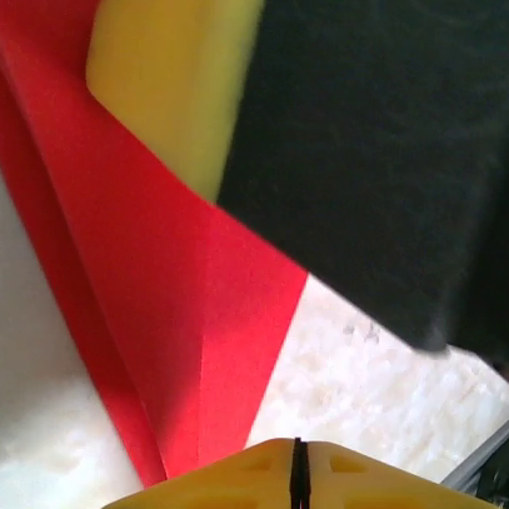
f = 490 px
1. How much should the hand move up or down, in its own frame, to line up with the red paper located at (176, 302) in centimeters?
Should be 1.9 cm up.
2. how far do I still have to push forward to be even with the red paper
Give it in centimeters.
About 3.0 cm, forward only.
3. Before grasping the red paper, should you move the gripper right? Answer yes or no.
no
